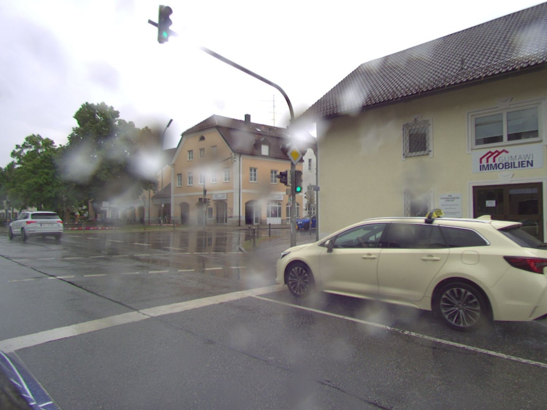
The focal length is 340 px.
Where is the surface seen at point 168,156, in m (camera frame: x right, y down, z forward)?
(-16.42, -7.42, 54.77)

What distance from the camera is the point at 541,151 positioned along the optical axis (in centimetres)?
1112

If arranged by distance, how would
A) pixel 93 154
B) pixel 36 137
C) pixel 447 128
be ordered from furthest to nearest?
pixel 36 137
pixel 93 154
pixel 447 128

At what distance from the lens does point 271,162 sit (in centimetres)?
4116

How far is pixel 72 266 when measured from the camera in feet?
32.6

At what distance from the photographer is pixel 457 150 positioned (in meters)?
13.0

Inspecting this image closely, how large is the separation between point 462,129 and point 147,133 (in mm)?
35797

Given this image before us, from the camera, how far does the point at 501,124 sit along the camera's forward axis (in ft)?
39.6

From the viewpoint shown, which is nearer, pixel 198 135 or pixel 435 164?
pixel 435 164

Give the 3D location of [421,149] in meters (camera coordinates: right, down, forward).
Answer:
(6.38, -2.35, 14.50)

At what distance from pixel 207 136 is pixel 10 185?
137ft

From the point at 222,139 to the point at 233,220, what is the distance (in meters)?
9.34

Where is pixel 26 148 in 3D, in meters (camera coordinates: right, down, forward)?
(-40.97, -9.18, 59.21)

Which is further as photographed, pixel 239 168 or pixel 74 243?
pixel 239 168

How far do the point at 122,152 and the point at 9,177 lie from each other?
41.2 meters

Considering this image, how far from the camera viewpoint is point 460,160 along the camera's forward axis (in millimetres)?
12959

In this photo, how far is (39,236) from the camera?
1811 centimetres

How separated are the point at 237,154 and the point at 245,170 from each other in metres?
2.10

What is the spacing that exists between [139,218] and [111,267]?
44795 millimetres

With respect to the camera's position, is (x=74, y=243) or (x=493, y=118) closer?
(x=493, y=118)

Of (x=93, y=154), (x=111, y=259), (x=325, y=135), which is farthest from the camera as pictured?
(x=93, y=154)

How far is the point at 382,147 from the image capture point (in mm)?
15338

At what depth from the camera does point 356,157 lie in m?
16.3
